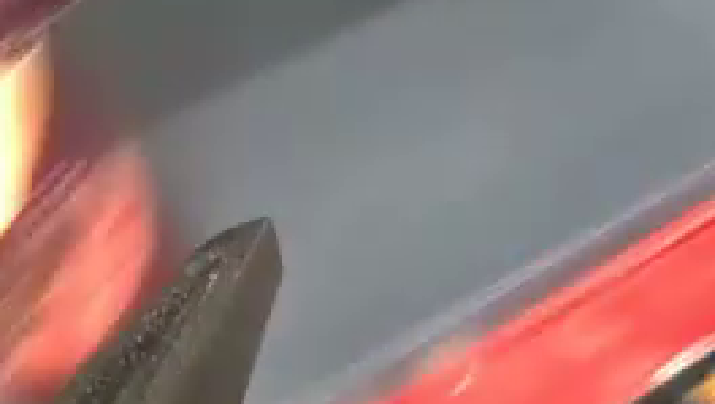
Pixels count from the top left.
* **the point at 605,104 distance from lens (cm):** 26.3
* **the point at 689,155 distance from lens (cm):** 23.9
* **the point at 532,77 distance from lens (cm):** 27.9
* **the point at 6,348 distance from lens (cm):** 21.0
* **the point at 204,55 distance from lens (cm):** 33.0
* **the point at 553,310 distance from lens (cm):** 22.3
